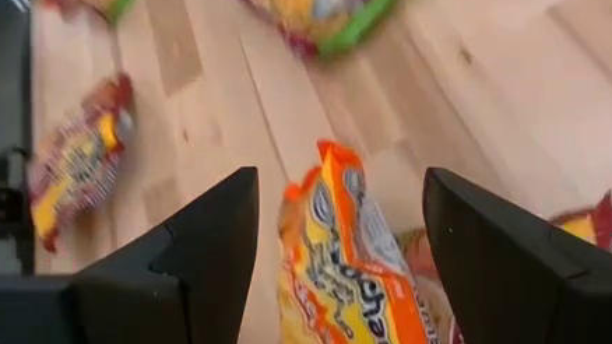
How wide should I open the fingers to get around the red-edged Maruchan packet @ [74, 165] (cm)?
12.6 cm, roughly.
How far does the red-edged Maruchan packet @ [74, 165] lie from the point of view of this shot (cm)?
The camera is 39.3 cm from the red-edged Maruchan packet @ [74, 165].
